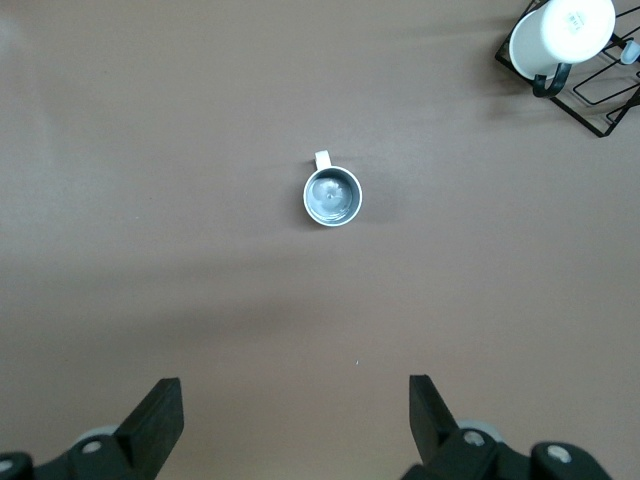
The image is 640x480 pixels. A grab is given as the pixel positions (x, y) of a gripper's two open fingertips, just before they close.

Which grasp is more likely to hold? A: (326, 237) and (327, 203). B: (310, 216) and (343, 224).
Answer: A

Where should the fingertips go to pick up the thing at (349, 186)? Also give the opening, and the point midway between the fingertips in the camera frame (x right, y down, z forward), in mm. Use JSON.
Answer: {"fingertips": [[346, 228], [357, 172]], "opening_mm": 87, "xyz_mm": [44, -63, 593]}

